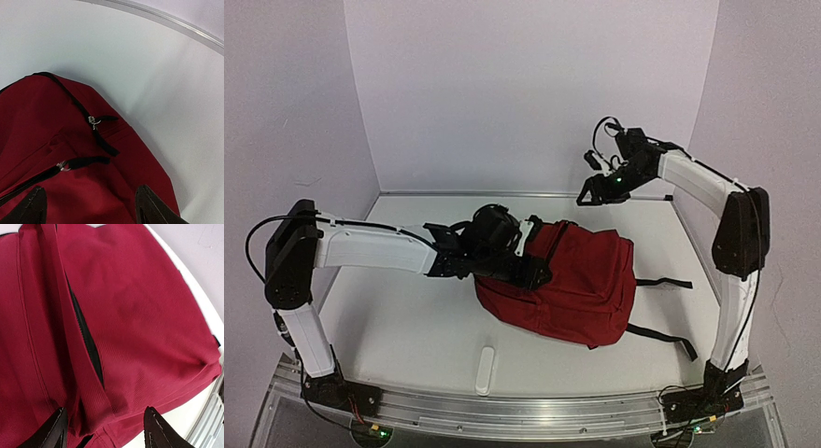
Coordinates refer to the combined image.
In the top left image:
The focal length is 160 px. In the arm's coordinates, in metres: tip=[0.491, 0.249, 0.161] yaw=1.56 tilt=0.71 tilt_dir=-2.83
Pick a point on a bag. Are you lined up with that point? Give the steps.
Bag: pixel (40, 126)
Going straight down, the gripper lands at: (113, 172)
Error right in the picture ≈ -0.096 m
Error up in the picture ≈ 0.055 m
Picture right, in the arm's axes = (cos(yaw), sin(yaw)) = (cos(1.56), sin(1.56)) = (0.011, 1.000)
Picture up, in the arm's axes = (-sin(yaw), cos(yaw)) = (-1.000, 0.011)
Move = error right * picture right + error up * picture up = -0.096 * (0.011, 1.000) + 0.055 * (-1.000, 0.011) = (-0.056, -0.095) m
Target = tip + move = (0.491, 0.249) + (-0.056, -0.095) = (0.435, 0.154) m
Length of the move = sqrt((-0.056)^2 + (-0.095)^2) = 0.110 m
Lined up (within 0.02 m)? 0.110 >= 0.02, so no
